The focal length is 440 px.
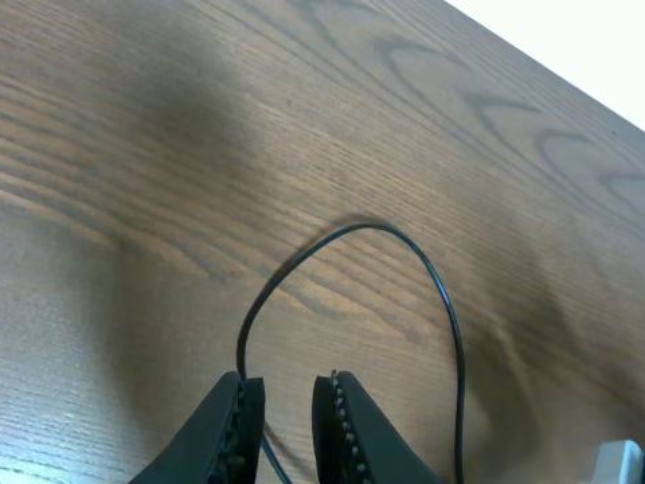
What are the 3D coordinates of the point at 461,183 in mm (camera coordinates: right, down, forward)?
(127, -54, 413)

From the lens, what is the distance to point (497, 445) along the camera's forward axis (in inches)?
14.42

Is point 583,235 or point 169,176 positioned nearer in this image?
point 169,176

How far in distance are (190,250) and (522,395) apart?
12.16 inches

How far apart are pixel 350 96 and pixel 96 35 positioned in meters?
0.20

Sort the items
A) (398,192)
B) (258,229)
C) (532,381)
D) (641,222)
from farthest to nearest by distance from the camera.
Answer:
(641,222) → (532,381) → (398,192) → (258,229)

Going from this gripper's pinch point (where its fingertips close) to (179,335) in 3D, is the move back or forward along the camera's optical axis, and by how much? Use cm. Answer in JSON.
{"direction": "forward", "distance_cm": 17.2}

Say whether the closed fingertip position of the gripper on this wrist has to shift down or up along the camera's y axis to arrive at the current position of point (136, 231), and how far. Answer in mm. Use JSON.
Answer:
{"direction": "up", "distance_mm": 40}

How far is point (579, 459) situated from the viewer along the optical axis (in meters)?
0.41

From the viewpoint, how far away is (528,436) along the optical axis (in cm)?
38.4

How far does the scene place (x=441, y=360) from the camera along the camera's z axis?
0.36 metres

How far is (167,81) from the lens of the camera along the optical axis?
0.981 ft

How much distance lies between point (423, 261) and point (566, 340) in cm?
17.8

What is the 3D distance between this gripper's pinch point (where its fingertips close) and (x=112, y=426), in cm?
19.6

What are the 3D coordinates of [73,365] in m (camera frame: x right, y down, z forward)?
(-0.142, 0.070, 0.236)

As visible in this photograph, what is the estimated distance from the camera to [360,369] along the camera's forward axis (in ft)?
1.06

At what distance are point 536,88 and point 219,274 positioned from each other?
418 mm

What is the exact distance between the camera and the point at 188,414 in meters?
0.26

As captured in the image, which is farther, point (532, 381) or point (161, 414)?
point (532, 381)

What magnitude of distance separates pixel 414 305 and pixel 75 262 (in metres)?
0.25

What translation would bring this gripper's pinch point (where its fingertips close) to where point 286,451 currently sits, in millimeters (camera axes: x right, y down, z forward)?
(-16, 103, 189)

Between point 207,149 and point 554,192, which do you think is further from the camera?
point 554,192

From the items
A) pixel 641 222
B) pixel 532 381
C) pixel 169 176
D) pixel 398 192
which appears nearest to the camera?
pixel 169 176

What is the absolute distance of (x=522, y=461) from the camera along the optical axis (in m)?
0.38

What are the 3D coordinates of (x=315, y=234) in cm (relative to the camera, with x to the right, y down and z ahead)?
(-0.6, -0.6, 32.8)

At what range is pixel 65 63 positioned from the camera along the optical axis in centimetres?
26.9

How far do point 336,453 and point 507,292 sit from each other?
36.1 cm
